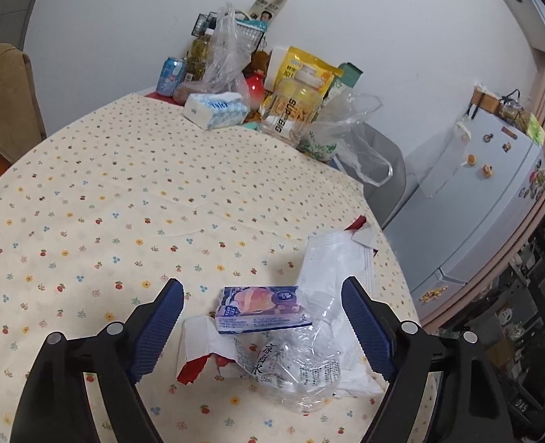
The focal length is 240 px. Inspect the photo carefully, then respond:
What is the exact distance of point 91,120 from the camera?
31.2cm

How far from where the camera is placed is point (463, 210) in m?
0.910

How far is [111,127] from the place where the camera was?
0.329 metres

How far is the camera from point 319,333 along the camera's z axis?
18.7 cm

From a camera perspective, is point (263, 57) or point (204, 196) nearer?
point (204, 196)

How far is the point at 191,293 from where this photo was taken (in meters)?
0.203

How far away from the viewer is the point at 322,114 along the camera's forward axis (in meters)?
0.524

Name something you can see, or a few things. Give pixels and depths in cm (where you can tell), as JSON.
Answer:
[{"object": "flowered tablecloth", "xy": [107, 210], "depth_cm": 21.7}, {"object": "can", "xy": [170, 75], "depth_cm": 50.7}, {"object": "crushed clear plastic bottle", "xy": [292, 368]}, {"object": "fridge", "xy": [484, 202]}, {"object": "tissue pack", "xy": [214, 109], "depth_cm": 44.8}, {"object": "white plastic bag", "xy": [338, 268], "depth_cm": 24.3}]

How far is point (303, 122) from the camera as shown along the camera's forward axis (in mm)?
557

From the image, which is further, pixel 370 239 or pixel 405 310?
pixel 405 310

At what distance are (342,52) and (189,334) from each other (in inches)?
43.81

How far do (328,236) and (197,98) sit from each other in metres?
0.420

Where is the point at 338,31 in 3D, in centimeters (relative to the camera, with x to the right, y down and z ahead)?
(29.5, -81.0, 74.6)

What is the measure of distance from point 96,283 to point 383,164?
61.9 centimetres

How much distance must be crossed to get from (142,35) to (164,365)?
1.176 meters

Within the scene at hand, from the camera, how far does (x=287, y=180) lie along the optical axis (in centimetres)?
46.5

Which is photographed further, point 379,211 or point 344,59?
point 379,211

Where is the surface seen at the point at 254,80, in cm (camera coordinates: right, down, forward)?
(-5.5, -45.7, 66.9)
